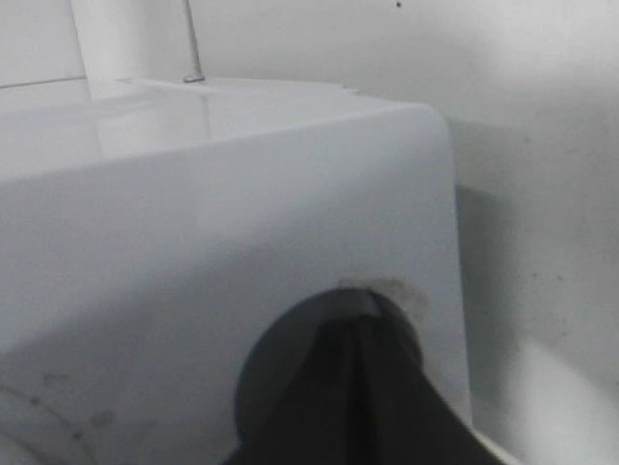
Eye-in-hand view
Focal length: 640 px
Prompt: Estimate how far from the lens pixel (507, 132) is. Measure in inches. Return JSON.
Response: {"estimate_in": 4.8}

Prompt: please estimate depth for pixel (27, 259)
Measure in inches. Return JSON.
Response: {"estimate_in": 3.5}

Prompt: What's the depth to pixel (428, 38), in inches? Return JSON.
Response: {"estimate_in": 5.5}

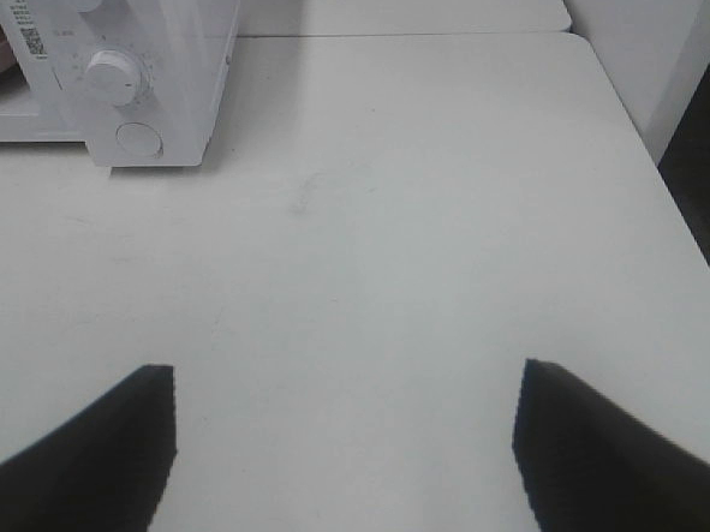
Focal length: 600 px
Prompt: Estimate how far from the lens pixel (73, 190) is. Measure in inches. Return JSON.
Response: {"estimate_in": 20.5}

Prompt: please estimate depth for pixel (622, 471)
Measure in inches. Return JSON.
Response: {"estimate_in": 3.3}

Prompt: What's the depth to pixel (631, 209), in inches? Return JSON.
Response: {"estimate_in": 19.8}

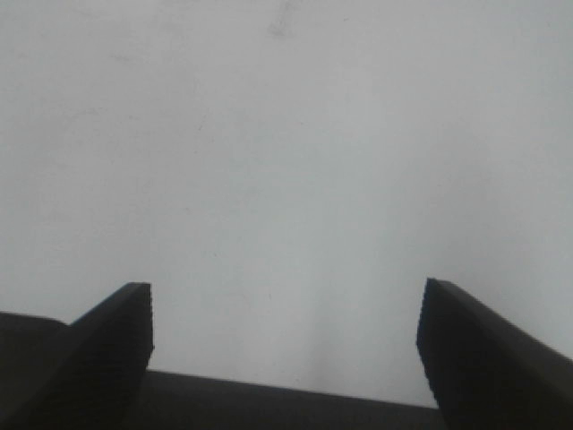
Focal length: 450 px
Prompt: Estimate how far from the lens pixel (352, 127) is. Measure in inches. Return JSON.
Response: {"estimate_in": 15.3}

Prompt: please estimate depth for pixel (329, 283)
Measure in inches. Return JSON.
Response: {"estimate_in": 13.3}

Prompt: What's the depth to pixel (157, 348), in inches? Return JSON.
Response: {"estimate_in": 12.5}

